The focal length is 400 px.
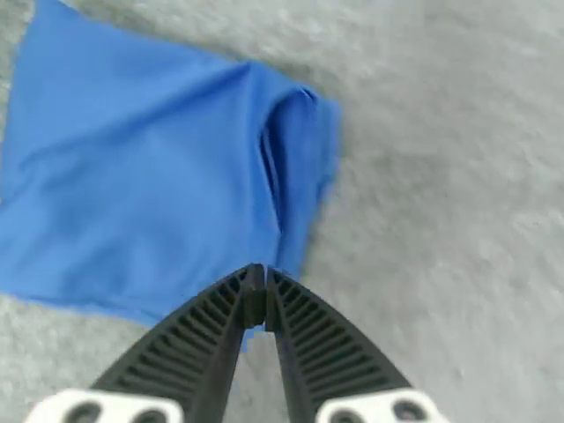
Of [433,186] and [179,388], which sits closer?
[179,388]

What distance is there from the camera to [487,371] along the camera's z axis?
0.910 ft

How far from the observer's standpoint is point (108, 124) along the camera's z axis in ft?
0.734

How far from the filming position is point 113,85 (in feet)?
0.731

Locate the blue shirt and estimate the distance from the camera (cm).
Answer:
(149,177), 23.3 cm

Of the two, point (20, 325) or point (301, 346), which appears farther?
point (20, 325)

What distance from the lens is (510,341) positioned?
0.910 ft

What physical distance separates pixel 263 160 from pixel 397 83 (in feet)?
0.329

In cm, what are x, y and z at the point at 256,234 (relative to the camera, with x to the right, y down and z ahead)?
(-1.3, 1.6, 24.2)

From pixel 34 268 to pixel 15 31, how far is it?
134mm

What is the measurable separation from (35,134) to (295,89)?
0.146 m

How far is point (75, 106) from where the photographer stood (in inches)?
8.70

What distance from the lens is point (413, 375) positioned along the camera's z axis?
0.271 m

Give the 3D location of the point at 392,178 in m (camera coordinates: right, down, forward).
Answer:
(0.074, -0.019, 0.258)

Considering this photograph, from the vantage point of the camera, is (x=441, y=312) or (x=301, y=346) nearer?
(x=301, y=346)

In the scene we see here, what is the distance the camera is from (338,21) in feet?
0.806

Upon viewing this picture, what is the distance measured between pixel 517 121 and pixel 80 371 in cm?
32.2

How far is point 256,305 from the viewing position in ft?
0.399
